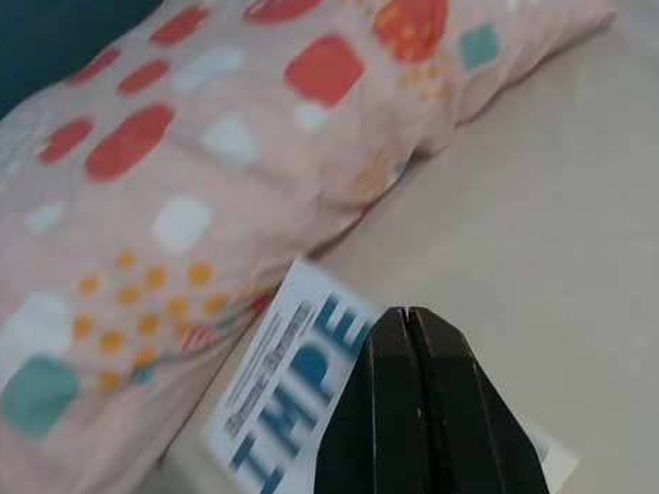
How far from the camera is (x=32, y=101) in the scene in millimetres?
532

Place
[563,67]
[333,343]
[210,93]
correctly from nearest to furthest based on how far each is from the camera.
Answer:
1. [333,343]
2. [210,93]
3. [563,67]

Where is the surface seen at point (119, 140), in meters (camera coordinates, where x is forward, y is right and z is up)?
(0.428, -0.155, 0.079)

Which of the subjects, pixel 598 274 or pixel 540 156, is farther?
pixel 540 156

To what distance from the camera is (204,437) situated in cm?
39.6

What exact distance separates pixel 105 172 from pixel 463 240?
0.889ft

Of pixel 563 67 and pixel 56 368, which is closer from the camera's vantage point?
pixel 56 368

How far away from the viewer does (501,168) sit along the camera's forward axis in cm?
47.2

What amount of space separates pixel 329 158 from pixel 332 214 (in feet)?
0.14

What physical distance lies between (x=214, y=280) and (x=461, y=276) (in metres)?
0.18

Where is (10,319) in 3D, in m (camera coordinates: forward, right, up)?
(0.380, -0.208, -0.047)

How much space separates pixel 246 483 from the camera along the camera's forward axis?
1.196 ft

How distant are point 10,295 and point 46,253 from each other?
0.04m

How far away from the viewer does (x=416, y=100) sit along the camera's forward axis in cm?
44.6

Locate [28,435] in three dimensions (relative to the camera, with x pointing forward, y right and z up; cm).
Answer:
(36.9, -19.0, -12.0)

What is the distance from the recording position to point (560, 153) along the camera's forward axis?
0.47m

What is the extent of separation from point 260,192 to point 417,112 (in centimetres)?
14.6

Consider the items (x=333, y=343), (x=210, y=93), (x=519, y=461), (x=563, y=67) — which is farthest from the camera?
(x=563, y=67)

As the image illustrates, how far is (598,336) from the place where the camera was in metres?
0.36

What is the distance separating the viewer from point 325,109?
420 millimetres

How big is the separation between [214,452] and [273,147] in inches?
8.46

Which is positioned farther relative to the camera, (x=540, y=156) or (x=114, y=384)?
(x=540, y=156)

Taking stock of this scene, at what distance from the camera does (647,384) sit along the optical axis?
13.30 inches
